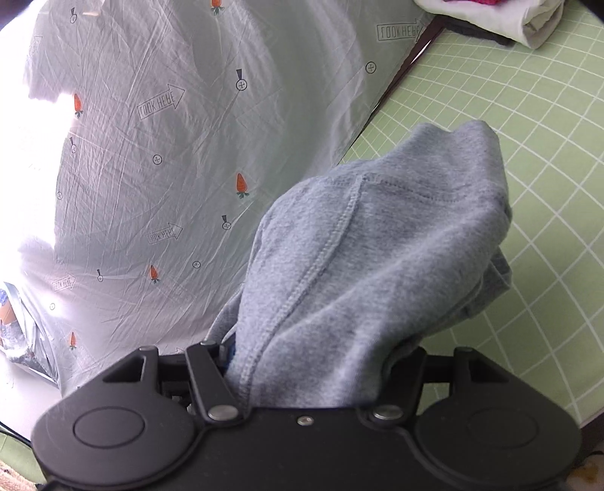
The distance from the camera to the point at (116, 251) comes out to 82.1 cm.
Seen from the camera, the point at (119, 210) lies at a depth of 72.1 cm.
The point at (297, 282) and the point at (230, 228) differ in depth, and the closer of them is the point at (297, 282).
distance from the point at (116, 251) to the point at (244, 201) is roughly 51.5 cm
